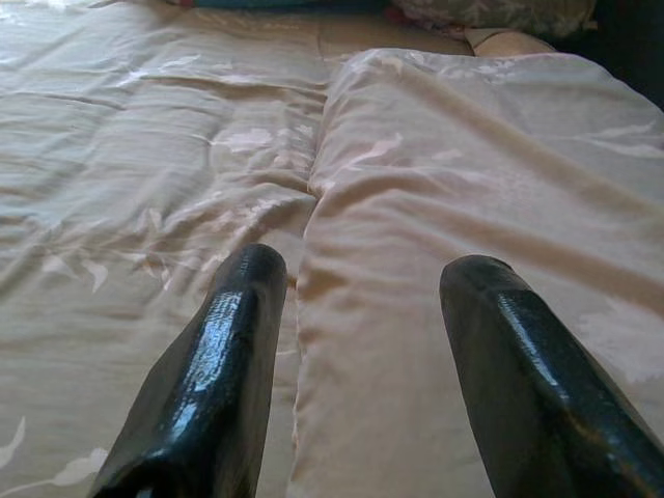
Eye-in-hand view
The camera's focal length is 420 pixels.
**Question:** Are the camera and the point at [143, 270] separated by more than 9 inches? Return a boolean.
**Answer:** true

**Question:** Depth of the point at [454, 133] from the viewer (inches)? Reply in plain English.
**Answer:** Relative to the camera, the point at [454, 133] sits at a depth of 16.0 inches.

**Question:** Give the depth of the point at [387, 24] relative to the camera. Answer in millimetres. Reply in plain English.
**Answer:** The estimated depth of the point at [387, 24] from the camera is 850 millimetres.

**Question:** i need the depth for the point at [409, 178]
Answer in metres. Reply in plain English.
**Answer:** The point at [409, 178] is at a depth of 0.341 metres.

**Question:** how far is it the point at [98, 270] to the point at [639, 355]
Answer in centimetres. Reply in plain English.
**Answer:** The segment joining the point at [98, 270] and the point at [639, 355] has a length of 40.7 centimetres.

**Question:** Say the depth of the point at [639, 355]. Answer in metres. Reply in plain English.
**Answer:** The point at [639, 355] has a depth from the camera of 0.235 metres.

